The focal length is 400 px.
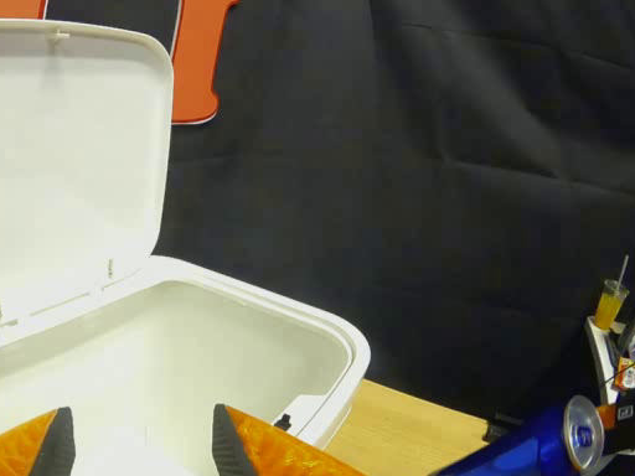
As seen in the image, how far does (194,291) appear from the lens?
0.24 meters

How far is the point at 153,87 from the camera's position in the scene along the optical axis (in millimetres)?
203

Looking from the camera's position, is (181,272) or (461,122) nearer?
(181,272)

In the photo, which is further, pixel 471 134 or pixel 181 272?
pixel 471 134

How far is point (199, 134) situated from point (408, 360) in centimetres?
72.0

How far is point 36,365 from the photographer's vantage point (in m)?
0.17

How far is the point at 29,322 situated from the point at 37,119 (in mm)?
122

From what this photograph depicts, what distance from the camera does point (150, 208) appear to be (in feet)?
0.77

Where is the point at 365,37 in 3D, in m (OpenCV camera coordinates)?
(0.116, -0.368, 0.597)

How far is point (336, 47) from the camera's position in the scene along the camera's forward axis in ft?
1.89

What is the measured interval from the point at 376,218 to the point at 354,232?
0.05 m

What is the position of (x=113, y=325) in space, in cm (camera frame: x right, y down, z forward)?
(-12.4, 6.4, 21.9)

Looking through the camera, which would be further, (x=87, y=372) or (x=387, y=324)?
(x=387, y=324)

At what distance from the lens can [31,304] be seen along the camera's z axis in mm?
166

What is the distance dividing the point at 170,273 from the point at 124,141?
104 mm

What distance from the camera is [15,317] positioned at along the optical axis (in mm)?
156

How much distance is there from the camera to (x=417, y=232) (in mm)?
739
